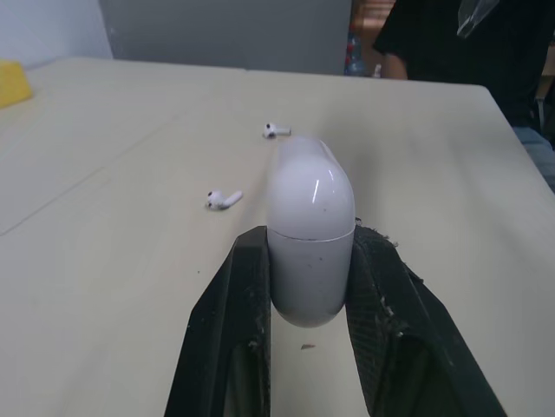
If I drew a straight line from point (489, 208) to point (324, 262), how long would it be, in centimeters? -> approximately 23.5 cm
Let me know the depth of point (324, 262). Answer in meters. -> approximately 0.075 m
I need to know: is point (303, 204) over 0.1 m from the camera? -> no
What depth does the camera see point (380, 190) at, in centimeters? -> approximately 27.3 cm
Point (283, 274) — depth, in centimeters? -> approximately 7.9 cm
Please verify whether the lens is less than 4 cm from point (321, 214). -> no
